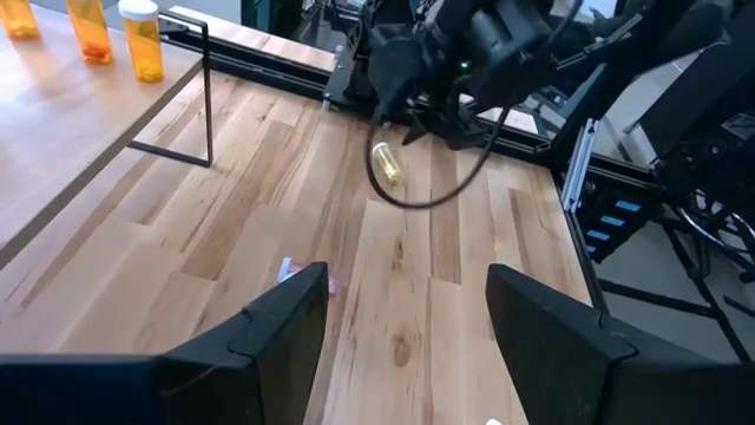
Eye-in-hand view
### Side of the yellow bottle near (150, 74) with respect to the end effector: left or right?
left

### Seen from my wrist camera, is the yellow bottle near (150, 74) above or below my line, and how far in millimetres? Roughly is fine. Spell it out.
up fifty-eight millimetres

